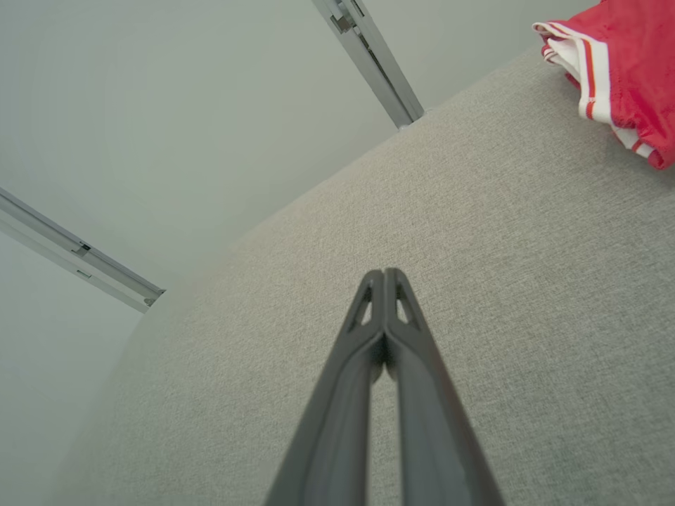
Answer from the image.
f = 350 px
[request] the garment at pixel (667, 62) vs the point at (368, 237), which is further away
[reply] Farther: the point at (368, 237)
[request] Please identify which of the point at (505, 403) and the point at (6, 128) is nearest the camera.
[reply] I'd say the point at (505, 403).
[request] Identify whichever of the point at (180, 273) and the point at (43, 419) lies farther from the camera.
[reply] I think the point at (180, 273).
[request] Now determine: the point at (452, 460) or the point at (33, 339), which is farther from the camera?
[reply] The point at (33, 339) is deeper.
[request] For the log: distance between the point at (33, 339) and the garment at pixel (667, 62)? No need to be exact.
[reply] Looks like 1190 millimeters.
